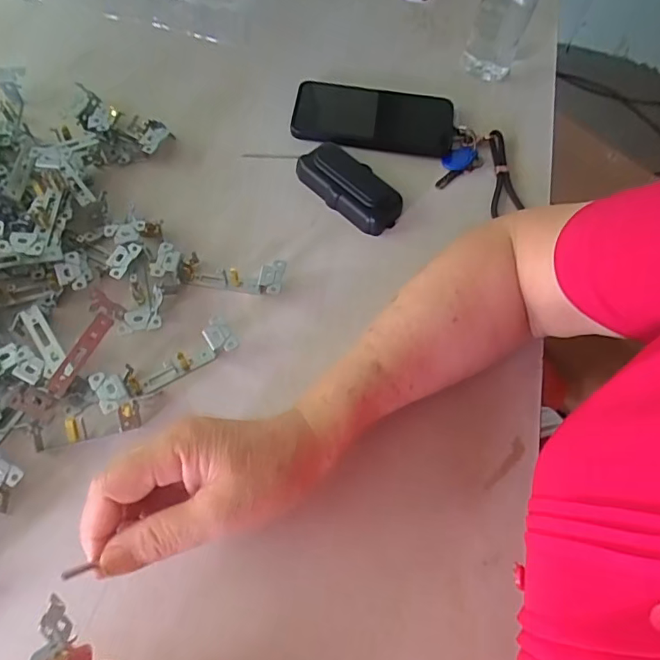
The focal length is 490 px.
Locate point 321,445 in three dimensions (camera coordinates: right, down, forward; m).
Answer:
(-0.005, 0.069, 0.295)

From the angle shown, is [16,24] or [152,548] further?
[16,24]

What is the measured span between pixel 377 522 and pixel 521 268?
20.8 centimetres

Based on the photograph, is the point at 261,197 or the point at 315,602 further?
the point at 261,197

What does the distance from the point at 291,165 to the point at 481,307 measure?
24.5 centimetres

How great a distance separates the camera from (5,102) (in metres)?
0.480

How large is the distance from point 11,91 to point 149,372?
339mm

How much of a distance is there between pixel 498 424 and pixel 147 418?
269 millimetres

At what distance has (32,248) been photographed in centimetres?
37.3

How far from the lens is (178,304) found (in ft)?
1.363

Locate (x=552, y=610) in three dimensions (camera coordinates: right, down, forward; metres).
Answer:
(0.107, 0.135, 0.237)

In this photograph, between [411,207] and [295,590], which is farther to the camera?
[411,207]

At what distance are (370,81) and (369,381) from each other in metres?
0.368

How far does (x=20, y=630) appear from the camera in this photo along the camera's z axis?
0.306 m

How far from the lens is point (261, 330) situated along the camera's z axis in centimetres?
40.8

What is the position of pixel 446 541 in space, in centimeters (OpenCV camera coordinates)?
(8.1, 14.7, 34.5)

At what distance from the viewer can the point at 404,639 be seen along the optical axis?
12.53 inches

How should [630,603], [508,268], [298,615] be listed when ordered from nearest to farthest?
[630,603], [298,615], [508,268]

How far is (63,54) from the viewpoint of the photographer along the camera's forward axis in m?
0.506

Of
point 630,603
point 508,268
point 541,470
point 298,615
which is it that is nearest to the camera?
point 630,603

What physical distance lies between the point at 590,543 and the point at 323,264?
0.976 feet

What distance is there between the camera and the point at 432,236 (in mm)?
473

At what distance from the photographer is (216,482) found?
0.881 feet
